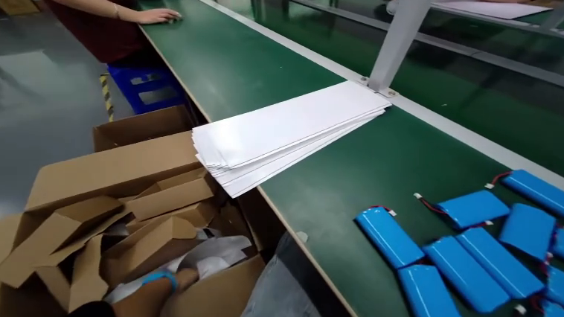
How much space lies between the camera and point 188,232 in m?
0.557

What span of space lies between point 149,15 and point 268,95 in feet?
1.730

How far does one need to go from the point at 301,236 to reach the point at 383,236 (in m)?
0.087

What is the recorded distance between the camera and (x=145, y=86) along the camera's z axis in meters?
1.490

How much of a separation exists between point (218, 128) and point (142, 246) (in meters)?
0.454

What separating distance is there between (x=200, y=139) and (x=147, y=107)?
1.283 meters

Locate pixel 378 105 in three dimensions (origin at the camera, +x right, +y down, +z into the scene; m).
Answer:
(0.169, -0.124, 0.389)

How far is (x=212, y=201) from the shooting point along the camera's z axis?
71.2cm

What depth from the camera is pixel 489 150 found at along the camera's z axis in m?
0.329

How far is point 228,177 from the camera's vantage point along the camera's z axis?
0.326 metres

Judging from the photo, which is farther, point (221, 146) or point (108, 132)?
point (108, 132)

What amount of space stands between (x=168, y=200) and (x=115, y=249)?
17.6 centimetres

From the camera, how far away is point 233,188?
1.042 feet

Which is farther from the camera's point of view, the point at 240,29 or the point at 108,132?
the point at 108,132

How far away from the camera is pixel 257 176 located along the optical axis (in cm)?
32.4

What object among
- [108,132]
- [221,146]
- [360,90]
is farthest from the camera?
[108,132]

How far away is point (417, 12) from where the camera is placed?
0.274 m

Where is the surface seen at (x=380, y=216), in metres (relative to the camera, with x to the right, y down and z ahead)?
(0.110, 0.083, 0.274)

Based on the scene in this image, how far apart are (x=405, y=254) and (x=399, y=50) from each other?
1.199 feet

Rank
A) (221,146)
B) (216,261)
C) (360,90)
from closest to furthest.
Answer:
(221,146) < (360,90) < (216,261)

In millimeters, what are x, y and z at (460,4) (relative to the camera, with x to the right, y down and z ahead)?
(682, -770, 754)

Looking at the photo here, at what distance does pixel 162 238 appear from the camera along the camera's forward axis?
1.803ft
